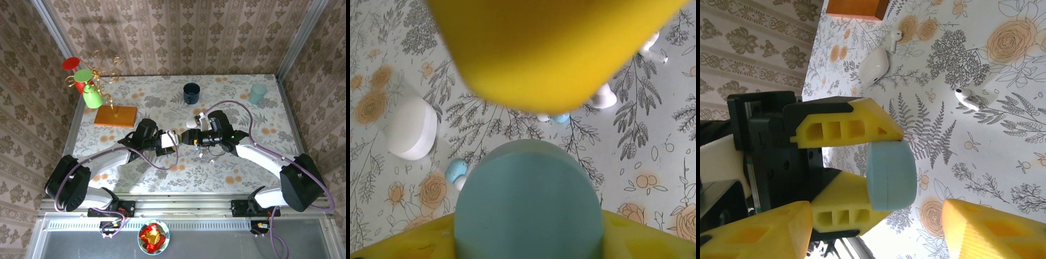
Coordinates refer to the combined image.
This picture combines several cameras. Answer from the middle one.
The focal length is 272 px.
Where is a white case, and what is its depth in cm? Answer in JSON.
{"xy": [411, 126], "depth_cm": 24.1}
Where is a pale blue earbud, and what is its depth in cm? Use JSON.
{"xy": [455, 169], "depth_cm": 22.3}
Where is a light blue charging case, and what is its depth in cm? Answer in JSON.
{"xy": [529, 216], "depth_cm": 6.8}
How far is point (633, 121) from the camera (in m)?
0.210
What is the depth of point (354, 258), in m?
0.062
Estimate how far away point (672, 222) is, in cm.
17.3
